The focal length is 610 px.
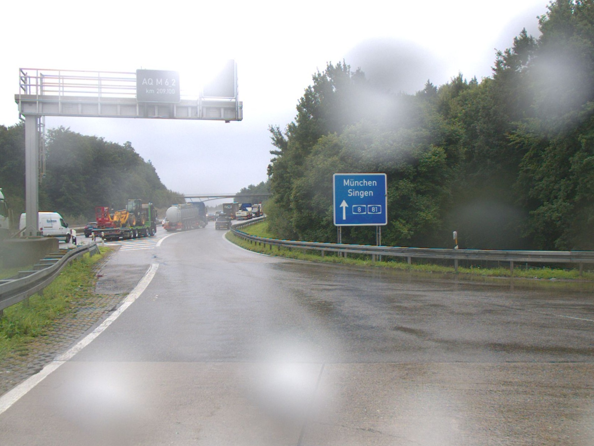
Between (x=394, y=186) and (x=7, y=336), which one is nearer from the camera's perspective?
(x=7, y=336)

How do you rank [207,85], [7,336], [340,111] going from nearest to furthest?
[7,336]
[207,85]
[340,111]

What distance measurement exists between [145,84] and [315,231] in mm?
13853

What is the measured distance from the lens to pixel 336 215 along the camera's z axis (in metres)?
28.1

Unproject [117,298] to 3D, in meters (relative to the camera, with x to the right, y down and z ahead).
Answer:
(-3.77, 1.51, 12.74)

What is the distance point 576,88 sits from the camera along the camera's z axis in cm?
3091

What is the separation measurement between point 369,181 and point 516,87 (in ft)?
60.0

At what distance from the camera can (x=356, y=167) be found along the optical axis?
33046 millimetres

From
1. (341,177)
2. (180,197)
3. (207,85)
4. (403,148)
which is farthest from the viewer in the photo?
(180,197)

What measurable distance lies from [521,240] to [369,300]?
94.8ft

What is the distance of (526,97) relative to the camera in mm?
39016

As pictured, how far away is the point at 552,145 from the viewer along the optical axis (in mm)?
32446

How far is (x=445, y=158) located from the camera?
34291 mm

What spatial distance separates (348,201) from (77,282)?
14898 millimetres

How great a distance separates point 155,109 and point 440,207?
15898mm

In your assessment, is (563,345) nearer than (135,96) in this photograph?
Yes

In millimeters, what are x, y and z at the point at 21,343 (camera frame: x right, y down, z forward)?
(-3507, 1456, 7718)

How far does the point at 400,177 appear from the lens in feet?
106

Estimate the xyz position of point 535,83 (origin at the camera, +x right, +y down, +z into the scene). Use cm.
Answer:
(1426, -794, 3691)

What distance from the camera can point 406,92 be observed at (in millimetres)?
33453

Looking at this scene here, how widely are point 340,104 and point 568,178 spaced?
14821 millimetres

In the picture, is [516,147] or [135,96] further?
[516,147]

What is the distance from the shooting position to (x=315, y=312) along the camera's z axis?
10808 mm
